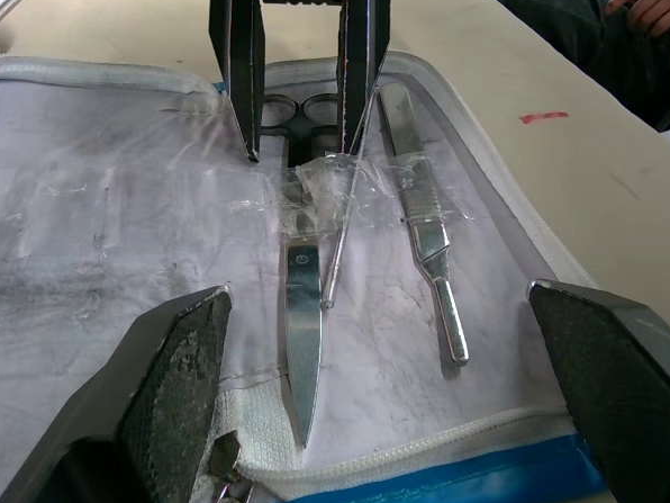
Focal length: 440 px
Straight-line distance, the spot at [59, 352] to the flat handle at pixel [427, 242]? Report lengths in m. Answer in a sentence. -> The straight-line distance between the spot at [59, 352] and the flat handle at pixel [427, 242] is 0.087 m.
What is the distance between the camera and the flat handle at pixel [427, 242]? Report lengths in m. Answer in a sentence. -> From the viewpoint of this photo, the flat handle at pixel [427, 242] is 0.114 m away.
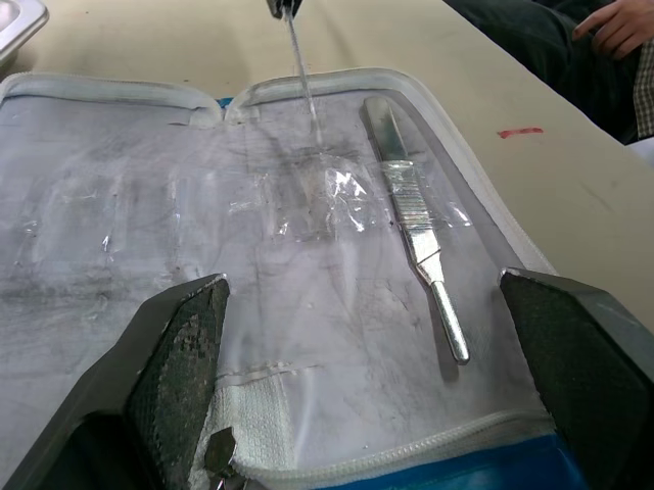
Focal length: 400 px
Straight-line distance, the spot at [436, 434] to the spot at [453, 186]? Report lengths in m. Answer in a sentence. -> The straight-line distance between the spot at [436, 434] and the spot at [453, 186] is 0.078 m.
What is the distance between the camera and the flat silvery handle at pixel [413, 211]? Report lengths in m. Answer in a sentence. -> From the viewpoint of this photo, the flat silvery handle at pixel [413, 211] is 0.120 m away.
